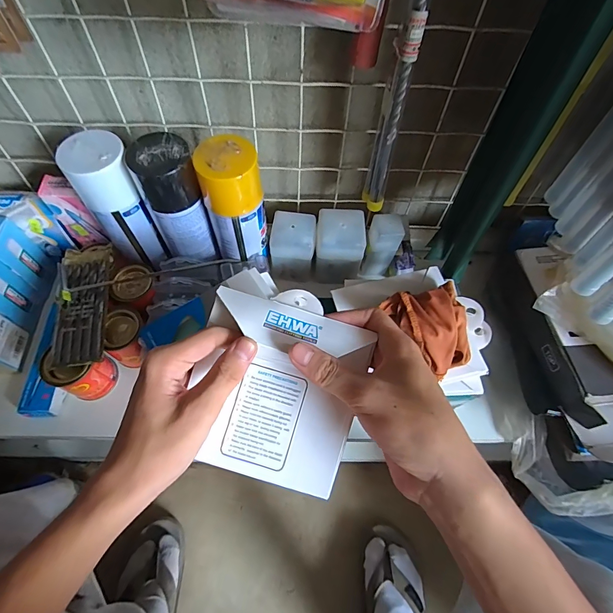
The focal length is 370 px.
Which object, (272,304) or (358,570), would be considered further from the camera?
(358,570)

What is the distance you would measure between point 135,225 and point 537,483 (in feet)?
1.824

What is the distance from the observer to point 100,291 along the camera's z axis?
1.417 ft

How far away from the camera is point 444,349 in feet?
1.148

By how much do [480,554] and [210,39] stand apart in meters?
0.474

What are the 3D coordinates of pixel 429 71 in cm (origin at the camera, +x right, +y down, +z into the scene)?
(13.5, -25.8, 40.0)

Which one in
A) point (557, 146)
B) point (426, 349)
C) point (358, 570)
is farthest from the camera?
point (358, 570)

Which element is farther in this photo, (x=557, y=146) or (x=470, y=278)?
(x=470, y=278)

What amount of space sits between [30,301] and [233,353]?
1.247ft

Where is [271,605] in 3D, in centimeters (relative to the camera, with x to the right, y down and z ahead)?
(-6.2, 51.8, 63.3)

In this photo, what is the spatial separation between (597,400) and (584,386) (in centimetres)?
5.7

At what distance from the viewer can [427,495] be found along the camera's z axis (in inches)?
8.63

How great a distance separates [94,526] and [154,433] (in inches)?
2.45

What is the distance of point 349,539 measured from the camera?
2.219 feet

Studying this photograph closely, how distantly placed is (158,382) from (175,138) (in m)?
0.253

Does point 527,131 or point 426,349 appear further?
point 426,349

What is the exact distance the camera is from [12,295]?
44.5cm

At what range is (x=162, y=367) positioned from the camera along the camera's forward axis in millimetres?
246

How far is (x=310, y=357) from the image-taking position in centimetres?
25.0

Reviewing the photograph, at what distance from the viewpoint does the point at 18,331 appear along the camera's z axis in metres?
0.455

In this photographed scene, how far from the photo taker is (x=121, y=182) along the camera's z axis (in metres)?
0.372

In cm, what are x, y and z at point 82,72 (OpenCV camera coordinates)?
(-23.8, -24.9, 38.8)

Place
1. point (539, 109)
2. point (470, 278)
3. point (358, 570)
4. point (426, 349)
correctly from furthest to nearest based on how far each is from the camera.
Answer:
point (358, 570) > point (470, 278) > point (426, 349) > point (539, 109)
